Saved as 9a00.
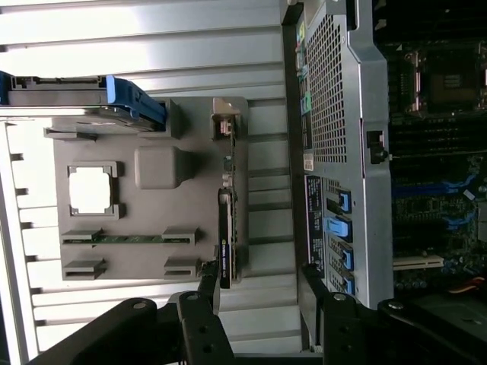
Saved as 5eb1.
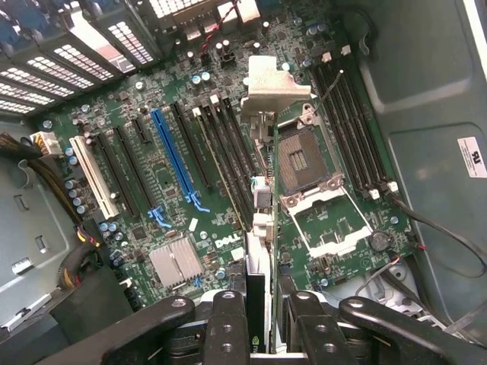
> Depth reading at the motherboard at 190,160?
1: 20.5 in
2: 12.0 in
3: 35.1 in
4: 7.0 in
2: 12.0 in
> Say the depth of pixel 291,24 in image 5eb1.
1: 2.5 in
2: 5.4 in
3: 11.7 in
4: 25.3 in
3: 11.7 in
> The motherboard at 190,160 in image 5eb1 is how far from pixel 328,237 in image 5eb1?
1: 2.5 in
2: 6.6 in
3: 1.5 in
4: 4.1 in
2: 6.6 in
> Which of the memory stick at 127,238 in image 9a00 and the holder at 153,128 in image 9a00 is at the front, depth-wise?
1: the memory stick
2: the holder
2: the holder
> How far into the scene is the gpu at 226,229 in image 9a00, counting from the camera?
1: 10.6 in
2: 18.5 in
1: 10.6 in
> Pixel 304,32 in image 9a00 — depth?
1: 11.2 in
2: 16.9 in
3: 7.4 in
1: 11.2 in
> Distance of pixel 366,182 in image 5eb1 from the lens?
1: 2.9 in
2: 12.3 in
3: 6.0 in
2: 12.3 in
